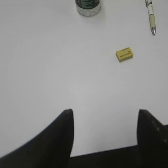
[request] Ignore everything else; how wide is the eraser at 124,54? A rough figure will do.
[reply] 1 inch
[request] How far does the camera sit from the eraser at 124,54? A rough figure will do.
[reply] 15 inches
